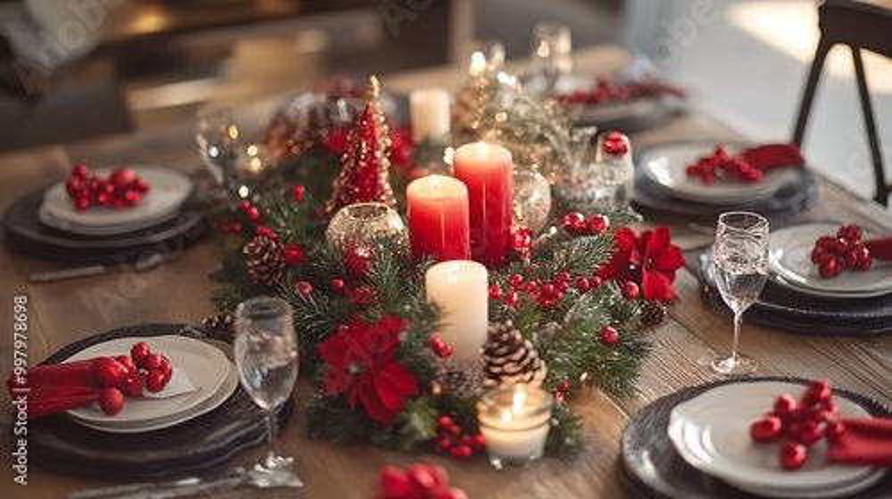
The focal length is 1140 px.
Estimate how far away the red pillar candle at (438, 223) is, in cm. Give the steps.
Edges: (438, 175), (438, 261)
True span ≈ 10.3 cm
Span in pixels = 261 − 175 = 86 px
Distance from the camera = focal length × true span / span in pixels = 1140 × 10.3 / 86 = 136.5 cm
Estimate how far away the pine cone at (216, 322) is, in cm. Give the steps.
Edges: (202, 320), (234, 321)
True span ≈ 3.9 cm
Span in pixels = √((234 − 202)² + (321 − 320)²) = 32 px
Distance from the camera = focal length × true span / span in pixels = 1140 × 3.9 / 32 = 138.9 cm
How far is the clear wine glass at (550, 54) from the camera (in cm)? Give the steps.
Edges: (550, 23), (550, 95)
True span ≈ 13.1 cm
Span in pixels = 95 − 23 = 72 px
Distance from the camera = focal length × true span / span in pixels = 1140 × 13.1 / 72 = 207.4 cm
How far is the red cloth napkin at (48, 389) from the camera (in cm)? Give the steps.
Edges: (8, 392), (90, 374)
True span ≈ 9.3 cm
Span in pixels = √((90 − 8)² + (392 − 374)²) = 84 px
Distance from the camera = focal length × true span / span in pixels = 1140 × 9.3 / 84 = 126.2 cm
